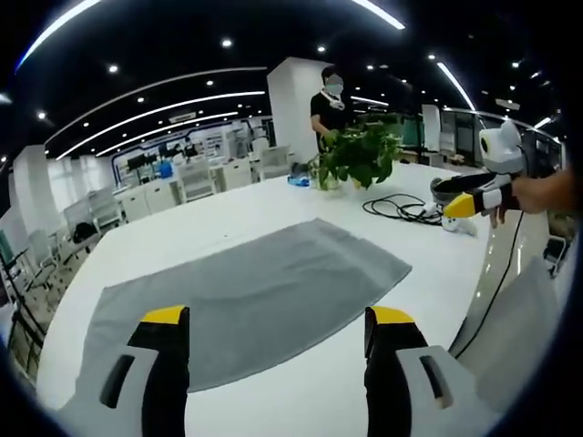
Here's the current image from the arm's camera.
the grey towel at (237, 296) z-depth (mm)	347
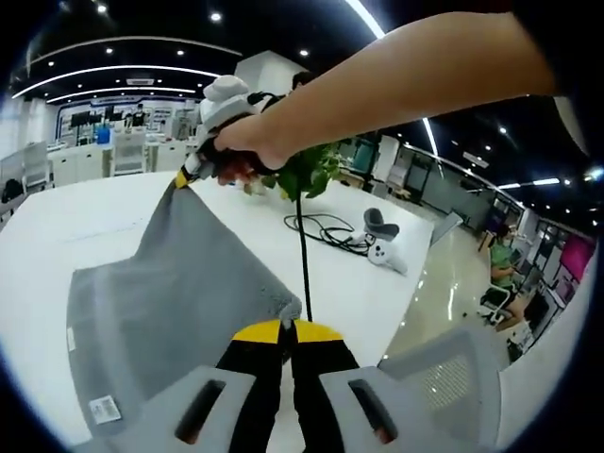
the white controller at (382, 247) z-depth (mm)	552
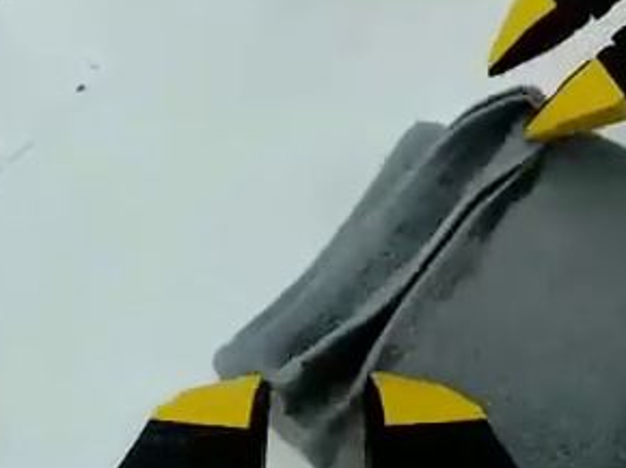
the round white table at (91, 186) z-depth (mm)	293
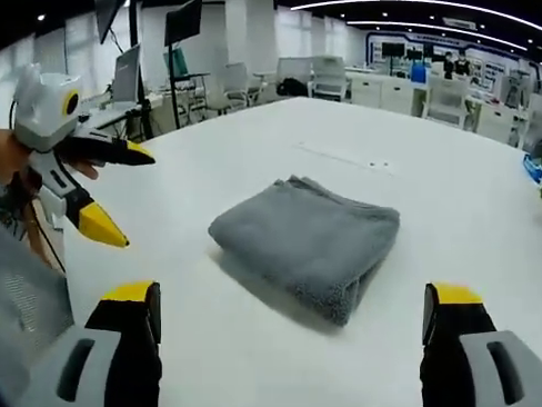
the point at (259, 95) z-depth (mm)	3387
